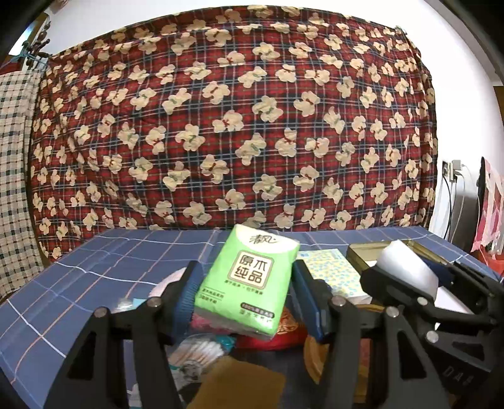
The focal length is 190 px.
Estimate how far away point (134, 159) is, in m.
0.448
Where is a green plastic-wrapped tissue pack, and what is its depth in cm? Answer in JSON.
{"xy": [242, 294], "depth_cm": 9.6}
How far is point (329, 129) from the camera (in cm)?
46.2
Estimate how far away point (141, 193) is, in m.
0.483
